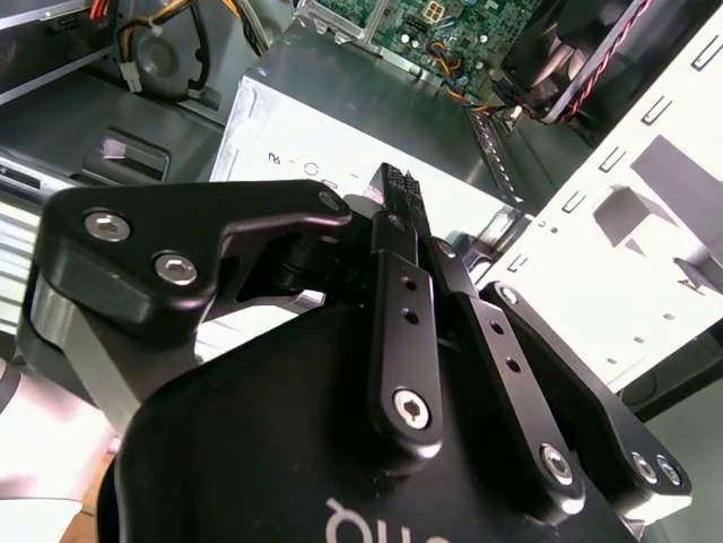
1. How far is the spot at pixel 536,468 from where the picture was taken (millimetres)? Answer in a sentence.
The camera is separated from the spot at pixel 536,468 by 69 millimetres.
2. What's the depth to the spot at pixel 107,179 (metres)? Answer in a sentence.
The distance from the camera to the spot at pixel 107,179 is 0.214 metres.
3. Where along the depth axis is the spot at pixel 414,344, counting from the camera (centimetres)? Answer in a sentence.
Relative to the camera, the spot at pixel 414,344 sits at a depth of 8.2 centimetres.
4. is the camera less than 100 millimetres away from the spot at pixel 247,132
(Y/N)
N
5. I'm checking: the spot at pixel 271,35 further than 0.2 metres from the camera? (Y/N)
Y
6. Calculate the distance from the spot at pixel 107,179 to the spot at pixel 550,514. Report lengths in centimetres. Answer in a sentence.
Measured in 3D, the distance from the spot at pixel 107,179 to the spot at pixel 550,514 is 22.4 centimetres.
